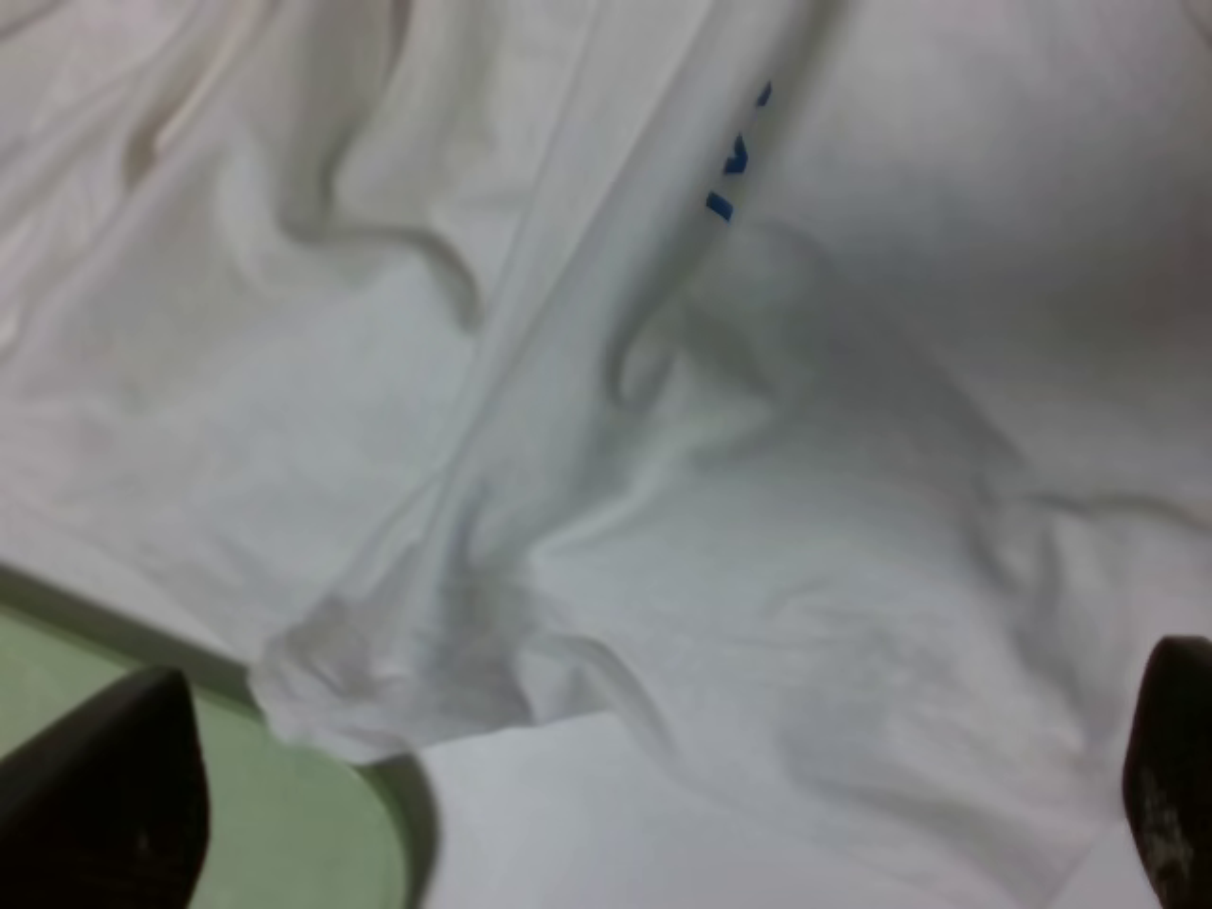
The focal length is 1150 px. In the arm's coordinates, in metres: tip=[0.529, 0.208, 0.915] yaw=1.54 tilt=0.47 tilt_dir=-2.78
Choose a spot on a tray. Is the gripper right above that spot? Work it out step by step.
Tray: at (286, 841)
Where the gripper would land: (754, 601)
Offset right in the image ≈ -0.126 m
Offset up in the image ≈ -0.065 m
Image right, in the arm's axes = (cos(yaw), sin(yaw)) = (cos(1.54), sin(1.54)) = (0.031, 1.000)
Image up, in the arm's axes = (-sin(yaw), cos(yaw)) = (-1.000, 0.031)
Move = offset right × image right + offset up × image up = -0.126 × (0.031, 1.000) + (-0.065) × (-1.000, 0.031) = (0.061, -0.128) m
Target = tip + move = (0.529, 0.208) + (0.061, -0.128) = (0.590, 0.080) m
Distance to move = √(0.061² + (-0.128)²) = 0.142 m
Lined up (within 0.02 m)? 0.142 ≥ 0.02, so no
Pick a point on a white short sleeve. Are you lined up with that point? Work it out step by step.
White short sleeve: at (570, 476)
Where the gripper would land: (754, 601)
Offset right in the image ≈ -0.041 m
Offset up in the image ≈ 0.031 m
Image right, in the arm's axes = (cos(yaw), sin(yaw)) = (cos(1.54), sin(1.54)) = (0.031, 1.000)
Image up, in the arm's axes = (-sin(yaw), cos(yaw)) = (-1.000, 0.031)
Move = offset right × image right + offset up × image up = -0.041 × (0.031, 1.000) + 0.031 × (-1.000, 0.031) = (-0.032, -0.040) m
Target = tip + move = (0.529, 0.208) + (-0.032, -0.040) = (0.497, 0.168) m
Distance to move = √((-0.032)² + (-0.040)²) = 0.051 m
Lined up (within 0.02 m)? 0.051 ≥ 0.02, so no
